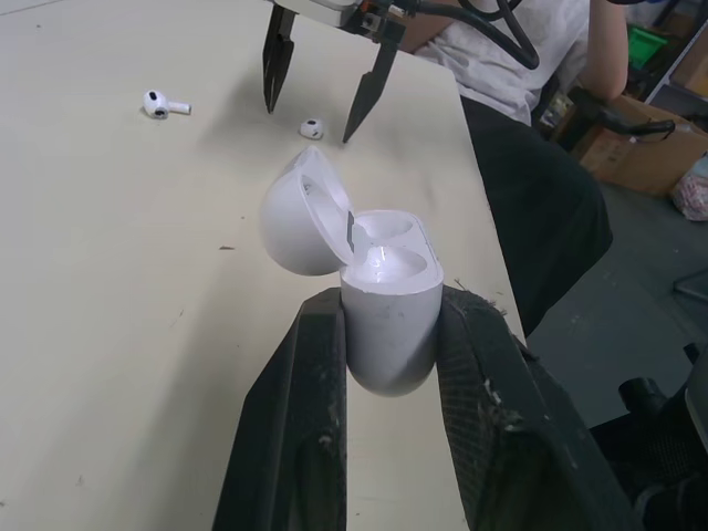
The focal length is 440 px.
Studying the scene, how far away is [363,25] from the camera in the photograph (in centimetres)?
25.6

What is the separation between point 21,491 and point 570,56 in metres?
1.098

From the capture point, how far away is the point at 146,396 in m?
0.151

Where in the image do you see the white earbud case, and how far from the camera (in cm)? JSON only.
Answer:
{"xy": [387, 331], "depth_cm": 8.0}

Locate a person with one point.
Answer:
(520, 66)

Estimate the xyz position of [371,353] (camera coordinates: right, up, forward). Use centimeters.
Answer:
(0.3, -1.7, 8.3)

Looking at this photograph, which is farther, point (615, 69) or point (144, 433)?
point (615, 69)

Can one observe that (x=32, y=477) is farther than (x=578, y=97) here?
No

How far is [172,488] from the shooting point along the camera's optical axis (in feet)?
0.436

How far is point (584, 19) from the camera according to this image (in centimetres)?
90.1

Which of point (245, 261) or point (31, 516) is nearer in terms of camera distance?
point (31, 516)

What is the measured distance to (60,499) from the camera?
0.122 meters

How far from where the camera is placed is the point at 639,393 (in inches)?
20.47

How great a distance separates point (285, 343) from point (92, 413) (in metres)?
0.107

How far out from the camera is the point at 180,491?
133mm

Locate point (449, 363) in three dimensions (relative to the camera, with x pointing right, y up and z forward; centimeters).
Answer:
(1.7, -1.8, 7.8)

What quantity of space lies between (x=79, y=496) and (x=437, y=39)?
106.4 cm

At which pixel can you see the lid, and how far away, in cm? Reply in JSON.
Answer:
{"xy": [297, 215], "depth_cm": 7.7}

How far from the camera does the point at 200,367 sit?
0.166m

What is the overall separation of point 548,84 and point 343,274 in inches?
42.37
